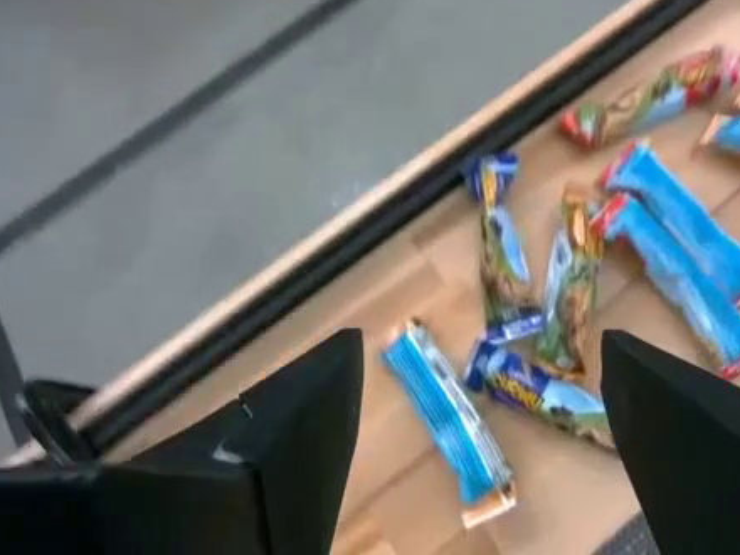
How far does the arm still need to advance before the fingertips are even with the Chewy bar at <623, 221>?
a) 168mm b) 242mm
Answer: b
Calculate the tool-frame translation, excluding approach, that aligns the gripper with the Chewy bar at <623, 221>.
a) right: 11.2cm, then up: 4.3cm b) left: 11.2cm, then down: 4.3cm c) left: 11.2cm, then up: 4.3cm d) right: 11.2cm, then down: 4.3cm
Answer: d
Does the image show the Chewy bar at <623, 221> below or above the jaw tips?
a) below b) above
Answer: b
